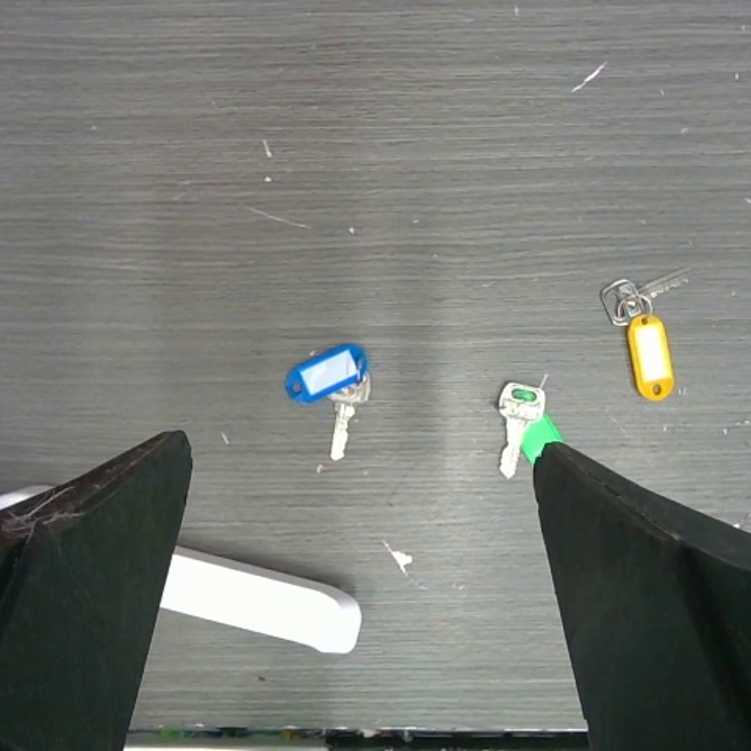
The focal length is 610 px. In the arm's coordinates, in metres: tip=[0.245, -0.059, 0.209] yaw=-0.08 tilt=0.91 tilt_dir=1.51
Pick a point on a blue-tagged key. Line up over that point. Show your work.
Blue-tagged key: at (335, 368)
Spot straight below the gripper: (371, 417)
Gap right in the picture ≈ -0.021 m
Gap up in the picture ≈ 0.026 m
Picture right, in the arm's axes = (cos(yaw), sin(yaw)) = (cos(-0.08), sin(-0.08)) = (0.997, -0.080)
Picture up, in the arm's axes = (-sin(yaw), cos(yaw)) = (0.080, 0.997)
Move = gap right × picture right + gap up × picture up = -0.021 × (0.997, -0.080) + 0.026 × (0.080, 0.997) = (-0.019, 0.028) m
New position = tip + move = (0.245, -0.059) + (-0.019, 0.028) = (0.226, -0.031) m
Length of the move = √((-0.019)² + 0.028²) = 0.034 m
Lined up already (within 0.02 m)? 0.034 ≥ 0.02, so no
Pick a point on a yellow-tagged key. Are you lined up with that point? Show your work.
Yellow-tagged key: at (645, 335)
Spot straight below the gripper: (371, 417)
Gap right in the picture ≈ 0.151 m
Gap up in the picture ≈ 0.047 m
Picture right, in the arm's axes = (cos(yaw), sin(yaw)) = (cos(-0.08), sin(-0.08)) = (0.997, -0.080)
Picture up, in the arm's axes = (-sin(yaw), cos(yaw)) = (0.080, 0.997)
Move = gap right × picture right + gap up × picture up = 0.151 × (0.997, -0.080) + 0.047 × (0.080, 0.997) = (0.154, 0.035) m
New position = tip + move = (0.245, -0.059) + (0.154, 0.035) = (0.399, -0.024) m
Length of the move = √(0.154² + 0.035²) = 0.158 m
Lined up (within 0.02 m)? 0.158 ≥ 0.02, so no
